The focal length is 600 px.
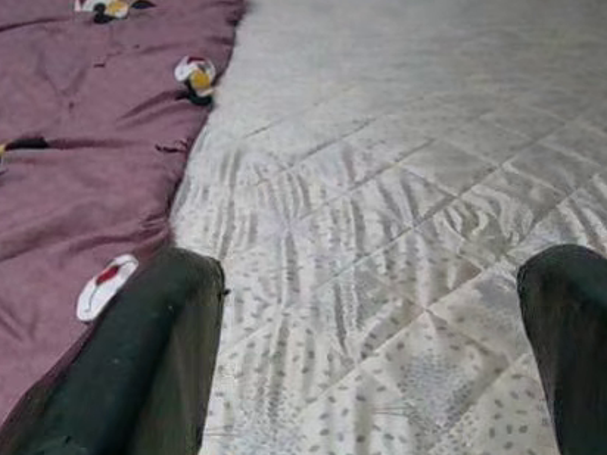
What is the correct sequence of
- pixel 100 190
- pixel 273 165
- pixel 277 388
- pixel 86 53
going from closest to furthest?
pixel 277 388 → pixel 100 190 → pixel 273 165 → pixel 86 53

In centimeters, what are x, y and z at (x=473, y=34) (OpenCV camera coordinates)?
(31.4, -35.5, 108.9)

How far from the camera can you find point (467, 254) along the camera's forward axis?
2.052ft

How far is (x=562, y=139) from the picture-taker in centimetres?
80.5

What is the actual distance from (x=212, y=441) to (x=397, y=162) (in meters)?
0.427

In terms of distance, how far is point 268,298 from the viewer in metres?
0.576

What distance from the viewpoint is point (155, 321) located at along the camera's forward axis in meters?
0.072

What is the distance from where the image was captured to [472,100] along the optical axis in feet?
2.914

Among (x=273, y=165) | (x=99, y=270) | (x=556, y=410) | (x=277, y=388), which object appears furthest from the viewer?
(x=273, y=165)

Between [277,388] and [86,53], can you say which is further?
[86,53]

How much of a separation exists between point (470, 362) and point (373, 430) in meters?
0.111

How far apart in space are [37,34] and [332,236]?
0.641 metres

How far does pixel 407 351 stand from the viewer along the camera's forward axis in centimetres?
52.6

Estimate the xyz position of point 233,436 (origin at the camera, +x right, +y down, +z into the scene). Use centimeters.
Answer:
(-5.3, 16.1, 46.5)

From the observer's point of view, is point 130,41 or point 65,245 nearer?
point 65,245

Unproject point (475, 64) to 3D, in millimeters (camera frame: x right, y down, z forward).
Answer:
(288, -273, 991)

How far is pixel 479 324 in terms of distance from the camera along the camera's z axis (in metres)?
0.550

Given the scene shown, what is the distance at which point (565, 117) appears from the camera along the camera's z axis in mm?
852

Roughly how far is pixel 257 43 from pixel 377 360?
69.4 cm

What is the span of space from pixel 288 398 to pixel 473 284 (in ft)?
0.730

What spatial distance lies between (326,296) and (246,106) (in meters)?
0.390

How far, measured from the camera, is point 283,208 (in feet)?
2.242

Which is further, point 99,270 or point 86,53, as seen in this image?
point 86,53
